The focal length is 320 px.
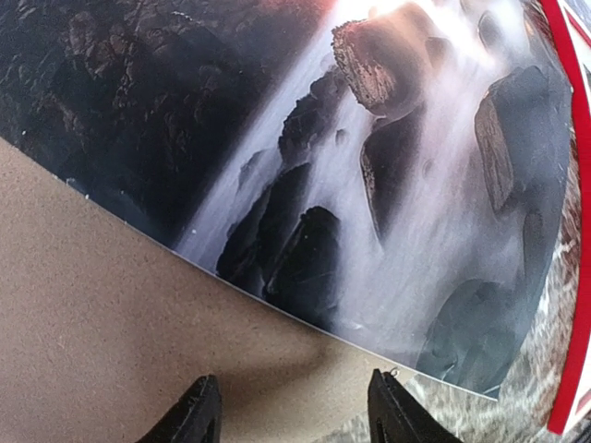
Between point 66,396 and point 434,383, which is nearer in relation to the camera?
point 66,396

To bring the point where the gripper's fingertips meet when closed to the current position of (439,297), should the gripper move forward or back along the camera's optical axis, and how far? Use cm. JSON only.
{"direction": "forward", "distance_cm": 3.1}

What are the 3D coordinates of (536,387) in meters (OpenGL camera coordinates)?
(0.185, -0.123, -0.163)

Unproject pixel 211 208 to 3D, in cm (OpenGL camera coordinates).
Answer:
(-2.4, 0.5, -9.8)

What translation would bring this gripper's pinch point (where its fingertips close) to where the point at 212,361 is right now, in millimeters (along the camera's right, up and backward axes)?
(-27, 8, -4)

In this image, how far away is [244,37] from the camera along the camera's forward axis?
4.01 inches

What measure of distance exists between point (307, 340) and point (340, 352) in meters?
0.014

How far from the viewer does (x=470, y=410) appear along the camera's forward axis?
137 mm

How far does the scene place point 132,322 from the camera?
3.58 inches

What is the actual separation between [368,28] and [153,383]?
161mm

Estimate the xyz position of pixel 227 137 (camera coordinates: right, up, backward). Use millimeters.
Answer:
(-20, 28, -100)

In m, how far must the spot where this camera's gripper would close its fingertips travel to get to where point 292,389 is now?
0.013

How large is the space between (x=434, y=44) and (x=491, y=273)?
0.116m

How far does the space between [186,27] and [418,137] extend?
10.0 cm

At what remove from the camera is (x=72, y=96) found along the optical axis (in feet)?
0.284

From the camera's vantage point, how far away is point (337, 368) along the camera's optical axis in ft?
0.354

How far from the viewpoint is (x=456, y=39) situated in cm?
13.2

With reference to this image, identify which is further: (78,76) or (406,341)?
(406,341)

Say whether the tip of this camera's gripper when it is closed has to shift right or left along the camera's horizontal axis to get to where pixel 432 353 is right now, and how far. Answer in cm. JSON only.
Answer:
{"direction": "right", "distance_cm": 6.2}

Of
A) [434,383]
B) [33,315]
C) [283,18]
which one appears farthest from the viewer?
[434,383]

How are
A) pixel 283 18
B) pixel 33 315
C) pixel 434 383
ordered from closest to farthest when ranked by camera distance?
1. pixel 33 315
2. pixel 283 18
3. pixel 434 383

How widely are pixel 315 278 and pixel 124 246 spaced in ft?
0.209

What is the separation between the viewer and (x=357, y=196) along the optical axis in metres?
0.111

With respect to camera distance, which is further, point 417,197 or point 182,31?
point 417,197

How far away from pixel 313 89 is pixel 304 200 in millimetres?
41

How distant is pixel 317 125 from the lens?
0.107 m

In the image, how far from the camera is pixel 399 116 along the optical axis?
117 mm
